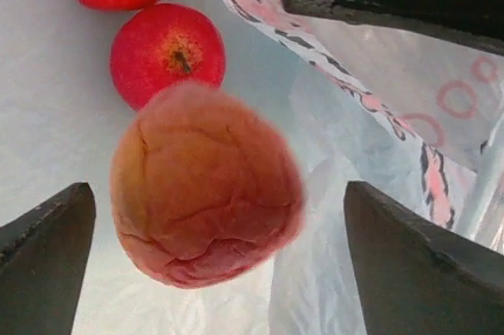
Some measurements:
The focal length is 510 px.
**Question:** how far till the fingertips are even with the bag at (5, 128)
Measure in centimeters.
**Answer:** 13.4 centimeters

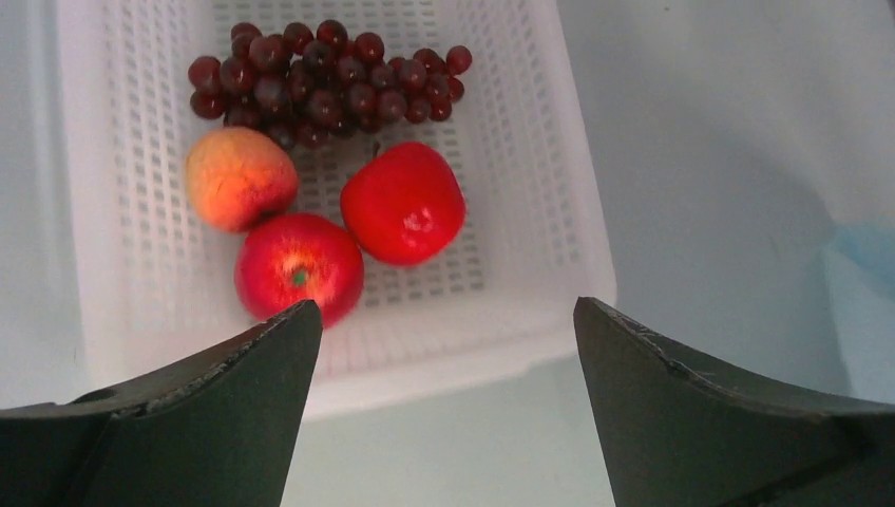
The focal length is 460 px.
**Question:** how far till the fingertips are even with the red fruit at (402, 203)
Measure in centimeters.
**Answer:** 11.6 centimeters

